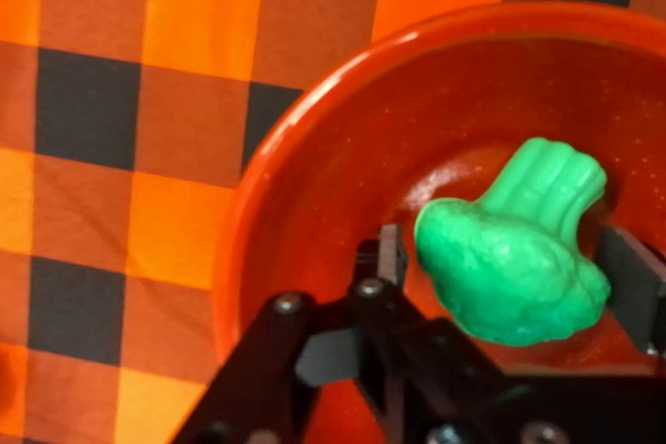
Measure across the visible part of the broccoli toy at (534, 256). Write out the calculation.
True span ≈ 4.7 cm
Edges: (490, 186), (581, 331)
Apparent span = √((581 - 490)² + (331 - 186)²) = 171 px
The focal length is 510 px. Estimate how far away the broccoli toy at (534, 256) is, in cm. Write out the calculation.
Depth = focal length · true span / apparent span = 510 · 4.7 / 171 = 14.0 cm
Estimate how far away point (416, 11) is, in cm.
16.9
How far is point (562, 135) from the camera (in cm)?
16.0
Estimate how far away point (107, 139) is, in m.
0.19
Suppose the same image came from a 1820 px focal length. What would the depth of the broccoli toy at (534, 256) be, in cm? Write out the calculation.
Depth = focal length · true span / apparent span = 1820 · 4.7 / 171 = 50.0 cm
